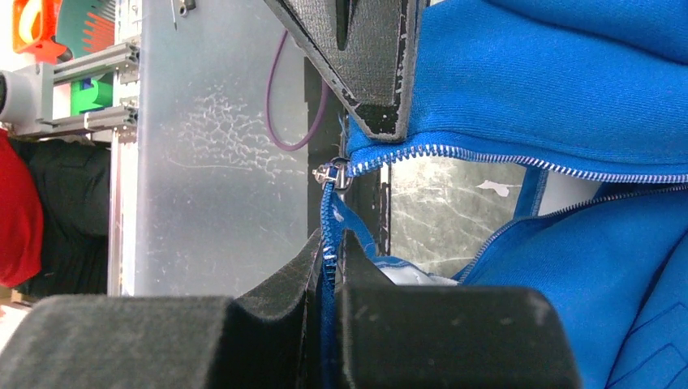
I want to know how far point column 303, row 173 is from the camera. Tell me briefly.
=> Around 19.5 inches.
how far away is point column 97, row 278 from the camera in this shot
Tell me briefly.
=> Close to 35.1 inches.
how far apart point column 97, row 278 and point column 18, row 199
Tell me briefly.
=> About 10.1 inches, straight-line.
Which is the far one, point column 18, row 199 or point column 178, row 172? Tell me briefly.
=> Looks like point column 18, row 199.
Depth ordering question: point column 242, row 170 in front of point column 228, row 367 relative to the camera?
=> Nope
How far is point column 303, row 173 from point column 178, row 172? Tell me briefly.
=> Straight line: 10.2 inches.
